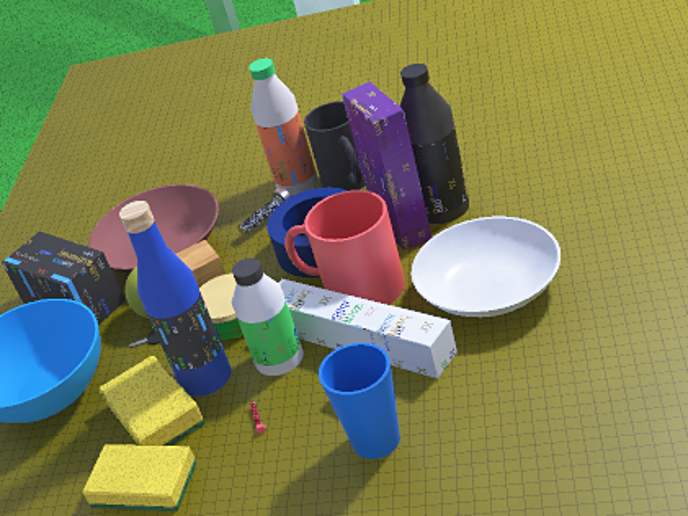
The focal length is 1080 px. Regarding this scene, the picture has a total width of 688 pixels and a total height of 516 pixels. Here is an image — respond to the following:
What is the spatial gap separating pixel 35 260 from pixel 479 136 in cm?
58.9

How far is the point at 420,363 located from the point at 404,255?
20.3cm

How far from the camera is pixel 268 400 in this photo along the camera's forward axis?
1.130 metres

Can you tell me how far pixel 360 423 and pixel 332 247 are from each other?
226mm

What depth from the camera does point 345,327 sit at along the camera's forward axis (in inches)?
44.58

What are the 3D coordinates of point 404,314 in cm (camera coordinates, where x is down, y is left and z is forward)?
(5.8, -6.2, 111.9)

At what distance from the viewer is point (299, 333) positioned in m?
1.189

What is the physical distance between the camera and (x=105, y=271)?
4.229ft

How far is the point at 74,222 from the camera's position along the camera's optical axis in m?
1.498

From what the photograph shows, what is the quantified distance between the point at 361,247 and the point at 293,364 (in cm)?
14.6

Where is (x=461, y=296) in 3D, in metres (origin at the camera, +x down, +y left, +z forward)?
(0.042, -0.127, 1.186)

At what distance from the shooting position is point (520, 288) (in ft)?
3.854

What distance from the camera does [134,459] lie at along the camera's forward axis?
107.0 centimetres

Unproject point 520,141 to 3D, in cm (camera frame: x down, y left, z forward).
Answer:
(-14.7, -22.2, 139.9)

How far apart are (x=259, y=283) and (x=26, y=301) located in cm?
39.5

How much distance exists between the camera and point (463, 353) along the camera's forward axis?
1.122 metres

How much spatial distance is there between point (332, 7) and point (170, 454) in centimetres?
157.2

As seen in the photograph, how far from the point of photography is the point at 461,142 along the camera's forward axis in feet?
4.684
